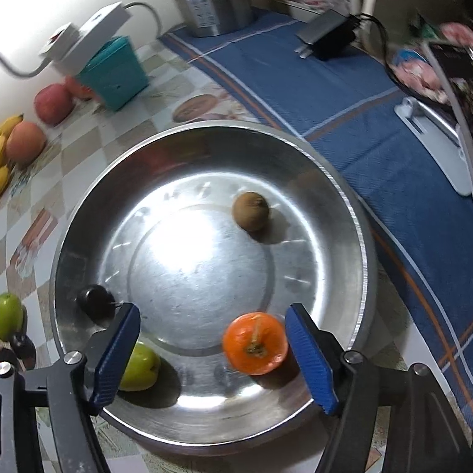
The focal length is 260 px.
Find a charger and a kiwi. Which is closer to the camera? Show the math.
Charger: pixel (327, 39), depth: about 20.3 cm
Kiwi: pixel (251, 211), depth: about 16.3 cm
Comparison: 16.3 < 20.3
Answer: kiwi
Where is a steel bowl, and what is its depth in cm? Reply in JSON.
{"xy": [344, 213], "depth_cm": 13.7}
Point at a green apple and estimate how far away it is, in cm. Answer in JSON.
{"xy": [139, 367], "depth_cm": 13.9}
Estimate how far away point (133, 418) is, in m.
0.131
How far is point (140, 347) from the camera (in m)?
0.150
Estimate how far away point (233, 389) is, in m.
0.145
